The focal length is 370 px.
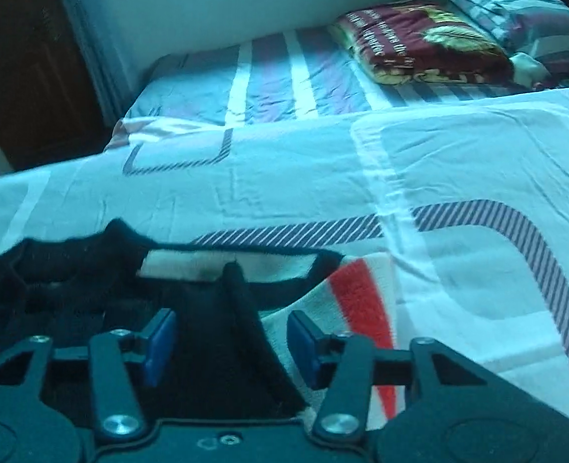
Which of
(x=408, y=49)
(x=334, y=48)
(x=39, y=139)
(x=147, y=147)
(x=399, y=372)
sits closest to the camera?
(x=399, y=372)

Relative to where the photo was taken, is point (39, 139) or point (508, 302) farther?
point (39, 139)

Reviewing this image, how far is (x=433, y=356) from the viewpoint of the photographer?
0.280 feet

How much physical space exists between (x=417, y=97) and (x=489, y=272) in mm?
904

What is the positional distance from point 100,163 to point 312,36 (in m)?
1.395

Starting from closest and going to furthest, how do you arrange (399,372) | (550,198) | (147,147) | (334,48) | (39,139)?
(399,372), (550,198), (147,147), (334,48), (39,139)

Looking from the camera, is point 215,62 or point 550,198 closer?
point 550,198

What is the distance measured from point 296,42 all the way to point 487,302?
150.2cm

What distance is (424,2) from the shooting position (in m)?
1.267

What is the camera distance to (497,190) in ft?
0.822

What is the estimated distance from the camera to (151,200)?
0.300 metres

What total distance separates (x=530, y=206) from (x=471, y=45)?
99.6cm

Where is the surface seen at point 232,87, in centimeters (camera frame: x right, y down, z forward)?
(-16.7, -48.4, 117.6)

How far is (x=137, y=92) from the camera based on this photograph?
1575 mm

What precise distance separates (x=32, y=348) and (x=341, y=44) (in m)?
1.504

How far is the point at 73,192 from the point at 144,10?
1.526 metres

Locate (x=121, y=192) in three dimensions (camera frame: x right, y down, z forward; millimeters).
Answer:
(-149, -36, 316)

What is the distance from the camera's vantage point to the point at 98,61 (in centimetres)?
142.6

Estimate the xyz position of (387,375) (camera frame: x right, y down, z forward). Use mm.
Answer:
(28, 38, 90)

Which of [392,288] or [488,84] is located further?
[488,84]

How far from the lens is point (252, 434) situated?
56 mm

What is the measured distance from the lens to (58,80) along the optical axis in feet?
5.157

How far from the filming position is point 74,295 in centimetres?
22.8
